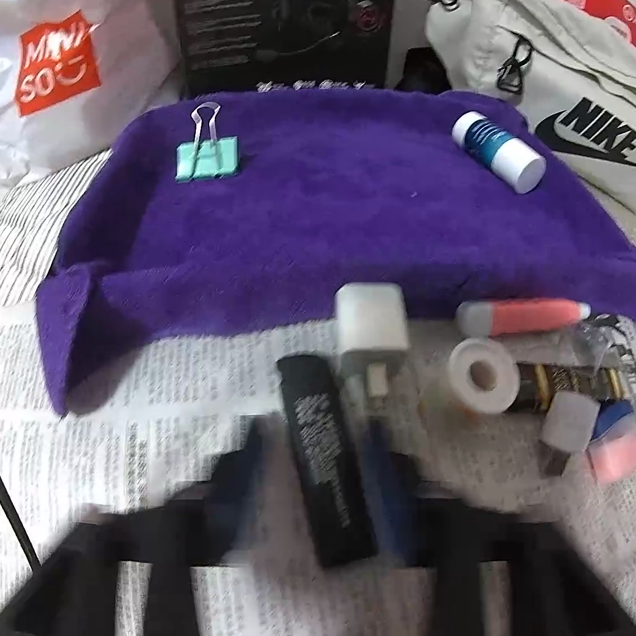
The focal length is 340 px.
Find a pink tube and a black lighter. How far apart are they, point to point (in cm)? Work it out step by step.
Pink tube: pixel (521, 314), depth ≈ 13.9 cm
Black lighter: pixel (323, 454), depth ≈ 11.0 cm
Gap across the image ≈ 10.6 cm
Depth gap = 13.9 − 11.0 = 2.9 cm
Total distance = √(gap across the image² + depth gap²) = √(10.6² + 2.9²) = 11.0 cm
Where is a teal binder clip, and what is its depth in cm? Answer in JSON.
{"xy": [207, 160], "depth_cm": 20.0}
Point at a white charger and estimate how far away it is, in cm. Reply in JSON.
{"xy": [371, 325], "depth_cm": 12.1}
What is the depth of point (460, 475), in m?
0.116
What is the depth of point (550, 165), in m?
0.195
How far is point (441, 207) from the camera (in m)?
0.191
